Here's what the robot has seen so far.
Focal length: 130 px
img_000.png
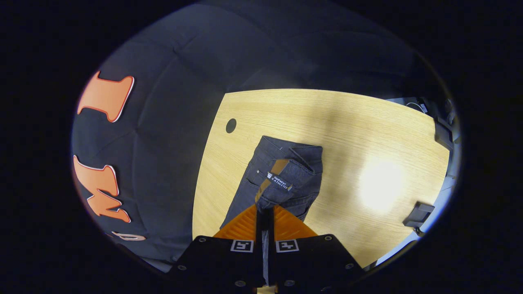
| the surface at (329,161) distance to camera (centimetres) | 21.4 |
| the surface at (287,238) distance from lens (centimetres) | 7.2 |
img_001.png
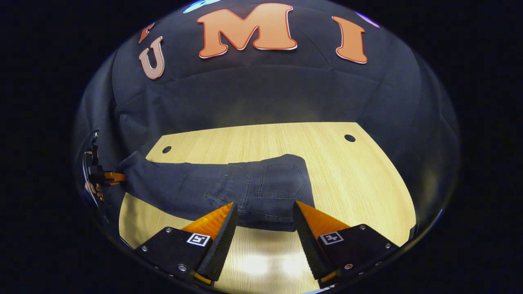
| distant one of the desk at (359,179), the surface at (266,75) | surface at (266,75) |
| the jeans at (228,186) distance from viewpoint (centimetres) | 17.0 |
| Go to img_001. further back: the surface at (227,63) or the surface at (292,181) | surface at (227,63) |
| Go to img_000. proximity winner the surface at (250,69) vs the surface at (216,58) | surface at (216,58) |
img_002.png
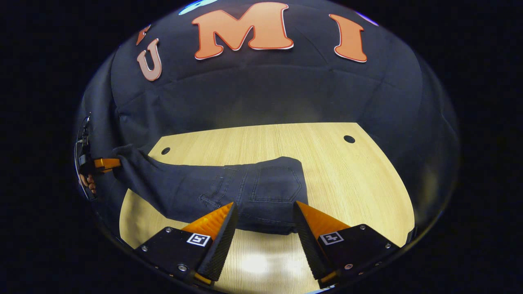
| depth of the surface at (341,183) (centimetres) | 16.7 |
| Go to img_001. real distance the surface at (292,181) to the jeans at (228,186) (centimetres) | 8.7 |
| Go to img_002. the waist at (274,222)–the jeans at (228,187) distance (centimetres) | 8.0 |
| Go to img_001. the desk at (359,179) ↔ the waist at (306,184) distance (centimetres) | 10.2 |
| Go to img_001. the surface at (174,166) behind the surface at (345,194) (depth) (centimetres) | 7.8 |
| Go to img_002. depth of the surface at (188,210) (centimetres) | 15.1 |
